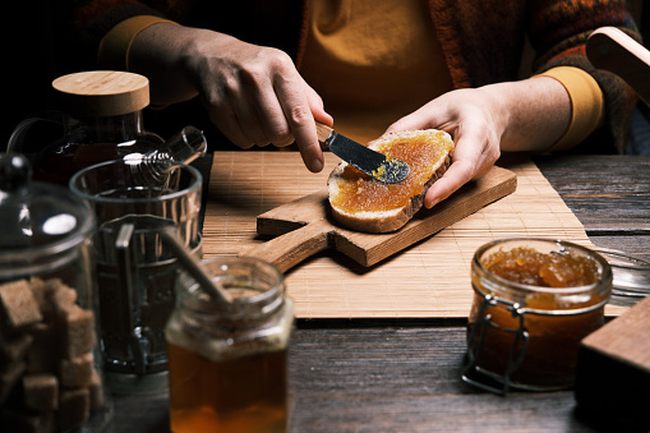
- Any idea how wide the butter knife at column 363, row 156 is? Report lengths in millimetres. Leave out the unit.
= 22
- Would the glass jar with marmalade at column 533, row 312 make it through a 200 mm-wide passage? (yes/no)
= yes
- distance camera the glass teapot
Report lengths in millimetres. Leave out the unit.
= 831
- How much distance separates the camera from the butter knife at column 363, row 156? Report lengths in millimetres. Leave out the unit.
= 1025
